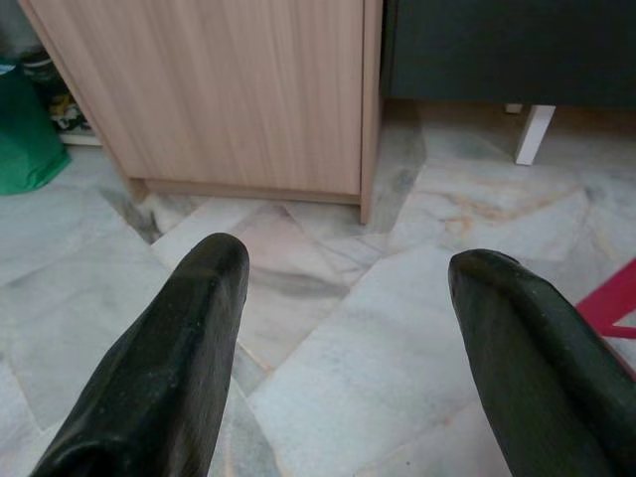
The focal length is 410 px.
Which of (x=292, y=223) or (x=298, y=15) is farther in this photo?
(x=292, y=223)

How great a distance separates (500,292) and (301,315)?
0.69m

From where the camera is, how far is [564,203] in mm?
892

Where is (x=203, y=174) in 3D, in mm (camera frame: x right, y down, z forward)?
(-245, -136, 854)

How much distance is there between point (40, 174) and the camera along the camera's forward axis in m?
1.01

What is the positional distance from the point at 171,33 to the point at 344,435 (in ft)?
2.24

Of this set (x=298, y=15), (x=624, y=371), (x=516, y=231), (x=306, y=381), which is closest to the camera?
(x=624, y=371)

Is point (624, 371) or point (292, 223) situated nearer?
point (624, 371)

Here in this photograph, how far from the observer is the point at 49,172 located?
1.03 meters

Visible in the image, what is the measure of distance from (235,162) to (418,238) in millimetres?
413

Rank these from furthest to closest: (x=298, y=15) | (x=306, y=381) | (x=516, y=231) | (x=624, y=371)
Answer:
(x=516, y=231) → (x=306, y=381) → (x=298, y=15) → (x=624, y=371)

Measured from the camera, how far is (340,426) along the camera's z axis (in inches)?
24.33

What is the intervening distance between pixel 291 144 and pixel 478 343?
0.70 m

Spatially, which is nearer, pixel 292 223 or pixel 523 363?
pixel 523 363

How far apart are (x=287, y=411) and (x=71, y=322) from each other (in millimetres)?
458

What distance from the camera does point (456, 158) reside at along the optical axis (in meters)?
1.02

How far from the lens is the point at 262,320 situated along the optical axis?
0.75 metres

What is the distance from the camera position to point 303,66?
636 mm

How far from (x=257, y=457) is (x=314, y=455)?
8.4 centimetres

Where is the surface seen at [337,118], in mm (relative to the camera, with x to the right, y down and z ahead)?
(33, -209, 699)

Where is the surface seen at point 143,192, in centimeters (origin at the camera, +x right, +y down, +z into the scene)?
(-41.7, -11.1, 95.9)

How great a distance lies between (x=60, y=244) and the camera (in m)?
0.89

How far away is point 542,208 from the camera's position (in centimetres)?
88.6
